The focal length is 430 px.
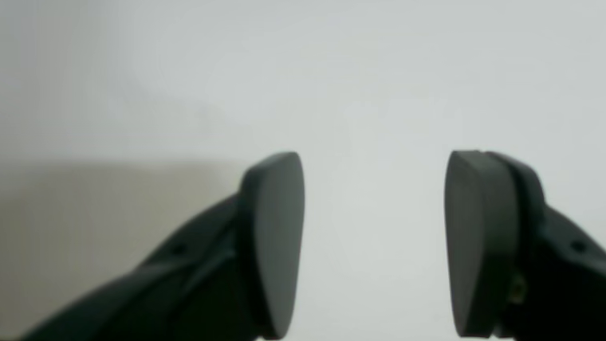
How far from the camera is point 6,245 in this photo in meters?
0.267

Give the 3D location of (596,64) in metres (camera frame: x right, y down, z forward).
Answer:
(0.121, -0.045, 0.165)

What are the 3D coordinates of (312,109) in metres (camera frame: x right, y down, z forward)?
(0.005, -0.028, 0.211)

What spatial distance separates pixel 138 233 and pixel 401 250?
139 mm

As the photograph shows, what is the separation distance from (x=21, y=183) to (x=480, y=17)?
9.81 inches

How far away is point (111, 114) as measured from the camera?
245 mm

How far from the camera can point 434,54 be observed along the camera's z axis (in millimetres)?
189

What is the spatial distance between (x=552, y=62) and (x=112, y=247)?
0.236m

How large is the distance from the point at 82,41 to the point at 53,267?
0.121m

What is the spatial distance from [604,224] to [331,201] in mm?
122

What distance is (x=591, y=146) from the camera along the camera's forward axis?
16.5 cm

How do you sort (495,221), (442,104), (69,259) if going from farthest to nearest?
(69,259)
(442,104)
(495,221)

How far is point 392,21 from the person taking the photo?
0.196m

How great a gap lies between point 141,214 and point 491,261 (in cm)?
20.5

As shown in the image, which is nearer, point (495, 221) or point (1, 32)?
point (495, 221)

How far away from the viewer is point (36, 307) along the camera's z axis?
0.872 feet

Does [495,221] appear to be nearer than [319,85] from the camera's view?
Yes

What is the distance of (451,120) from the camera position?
187 mm

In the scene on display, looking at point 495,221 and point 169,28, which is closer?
point 495,221

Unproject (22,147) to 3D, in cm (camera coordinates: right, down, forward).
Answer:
(-14.4, -1.1, 26.1)

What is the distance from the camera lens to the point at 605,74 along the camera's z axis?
163 millimetres

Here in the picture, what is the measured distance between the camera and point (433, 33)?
0.622 feet

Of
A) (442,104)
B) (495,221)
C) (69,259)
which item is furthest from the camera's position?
(69,259)
